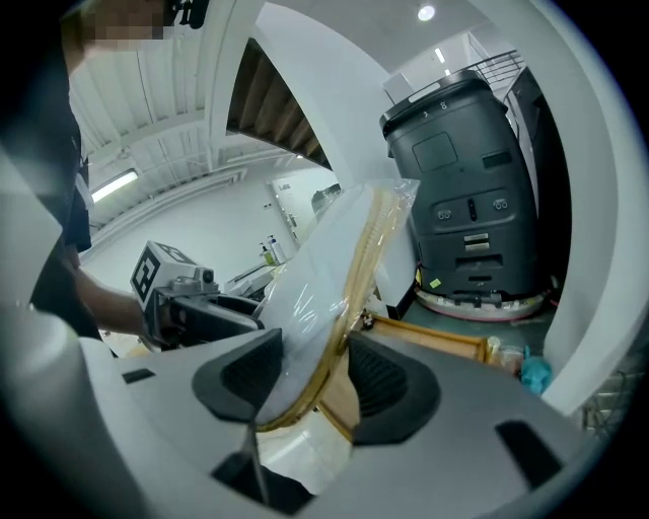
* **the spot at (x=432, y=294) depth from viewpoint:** 28.0 in
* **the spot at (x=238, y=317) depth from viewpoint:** 4.8 in
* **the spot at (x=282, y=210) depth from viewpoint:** 131.4 in
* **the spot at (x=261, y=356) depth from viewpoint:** 2.8 in
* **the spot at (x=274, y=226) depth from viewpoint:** 128.0 in
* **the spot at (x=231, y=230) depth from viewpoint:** 111.0 in
